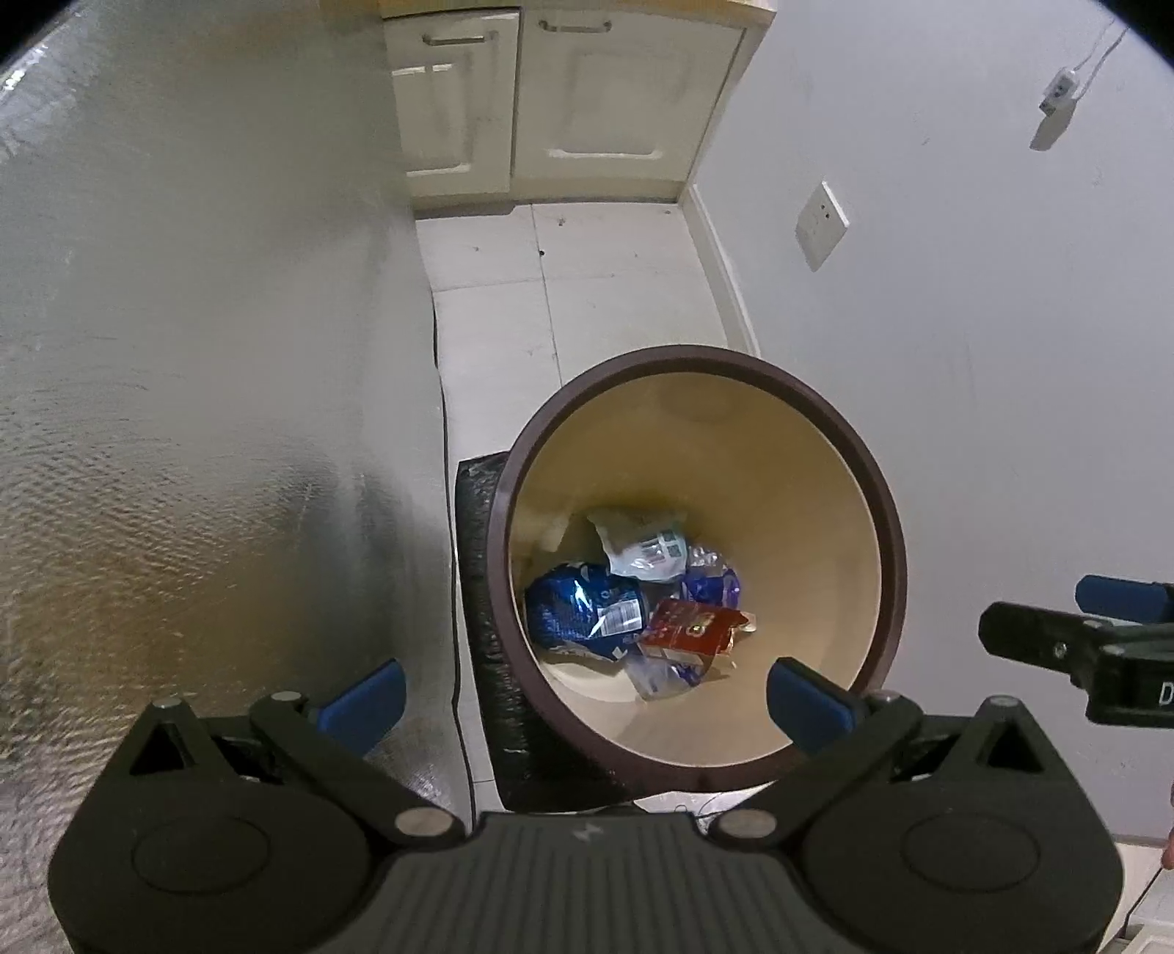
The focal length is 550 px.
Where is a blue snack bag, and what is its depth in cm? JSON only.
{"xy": [580, 610], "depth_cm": 46.6}
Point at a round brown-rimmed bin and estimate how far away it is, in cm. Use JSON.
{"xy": [711, 435], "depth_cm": 37.6}
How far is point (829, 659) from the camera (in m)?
0.326
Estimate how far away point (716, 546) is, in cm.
49.8
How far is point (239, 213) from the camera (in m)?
0.183
